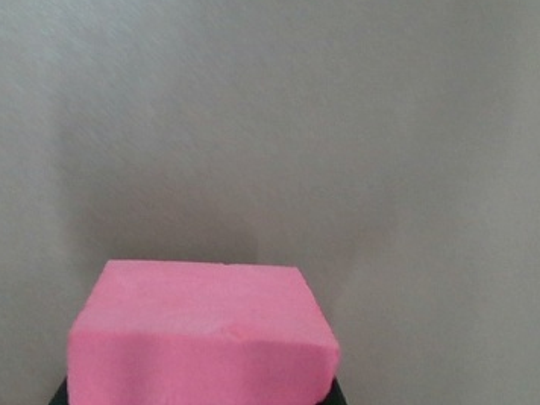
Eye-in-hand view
In the real scene, the surface at x=386, y=116 and the red cube at x=199, y=395 are separated by 111 millimeters, point to point.
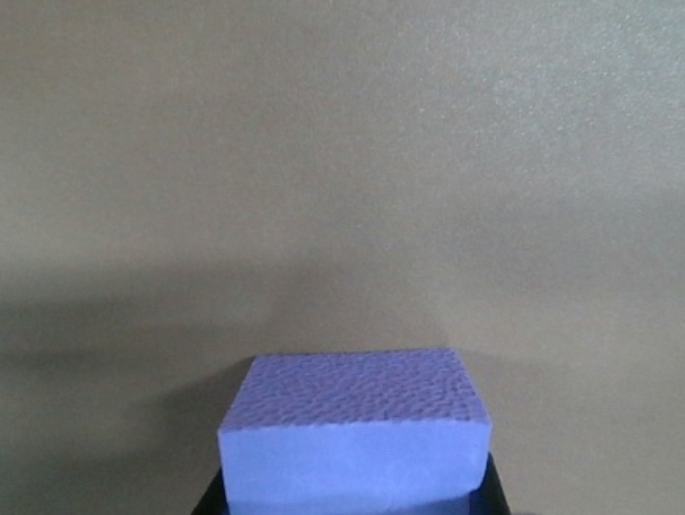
In the real scene, the surface at x=333, y=218 and the periwinkle block at x=356, y=470 are separated by 80 millimeters, point to point.
